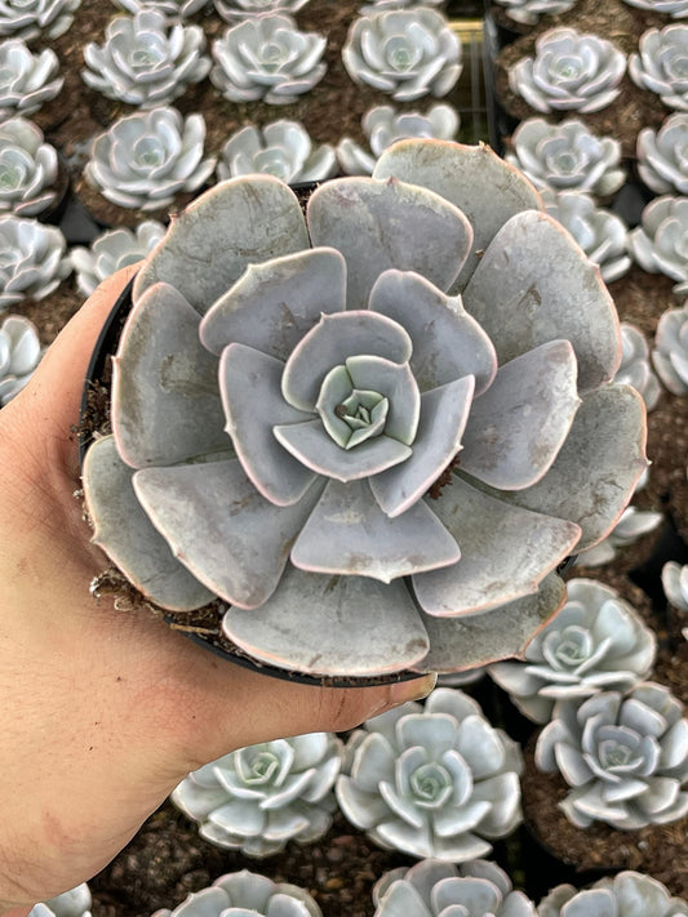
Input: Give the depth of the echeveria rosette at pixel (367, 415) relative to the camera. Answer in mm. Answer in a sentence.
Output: The distance from the camera to the echeveria rosette at pixel (367, 415) is 304mm.
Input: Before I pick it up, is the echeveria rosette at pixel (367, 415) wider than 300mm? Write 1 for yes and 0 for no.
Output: 0
